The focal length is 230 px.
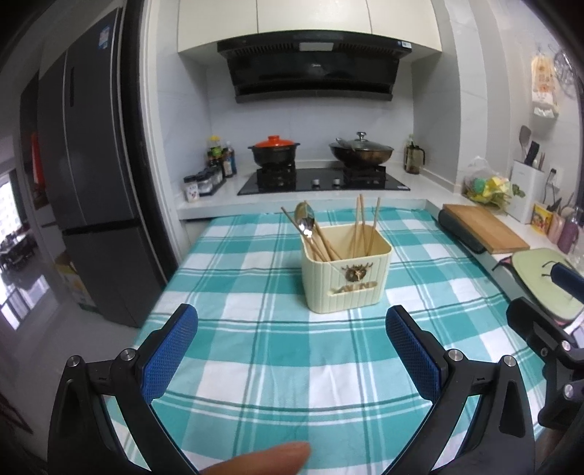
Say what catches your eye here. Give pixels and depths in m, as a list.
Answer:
- checked tabletop (256, 365): 0.326 m
- cream holder (347, 278): 0.377 m

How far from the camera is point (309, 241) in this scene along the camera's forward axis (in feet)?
1.454

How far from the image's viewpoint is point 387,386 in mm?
270

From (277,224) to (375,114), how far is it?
3.133 feet

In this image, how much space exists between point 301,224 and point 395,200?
1.781ft

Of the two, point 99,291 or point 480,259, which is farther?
point 99,291

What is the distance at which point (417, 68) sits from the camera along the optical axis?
869 mm

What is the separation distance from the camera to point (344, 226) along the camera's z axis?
46.9cm

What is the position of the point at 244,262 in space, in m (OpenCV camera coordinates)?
(-0.120, 0.053, 0.587)

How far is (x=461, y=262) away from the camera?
50.5 cm

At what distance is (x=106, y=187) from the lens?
72.7 cm

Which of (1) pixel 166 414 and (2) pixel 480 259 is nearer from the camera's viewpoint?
(1) pixel 166 414

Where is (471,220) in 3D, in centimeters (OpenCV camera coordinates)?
(58.5, -6.9, 55.1)

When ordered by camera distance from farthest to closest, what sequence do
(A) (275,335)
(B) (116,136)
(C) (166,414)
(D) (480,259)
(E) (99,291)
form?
(E) (99,291)
(B) (116,136)
(D) (480,259)
(A) (275,335)
(C) (166,414)

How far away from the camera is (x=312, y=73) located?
0.902 meters

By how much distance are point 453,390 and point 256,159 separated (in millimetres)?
1073

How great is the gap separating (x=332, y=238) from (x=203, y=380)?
14.76 inches

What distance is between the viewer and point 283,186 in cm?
96.7
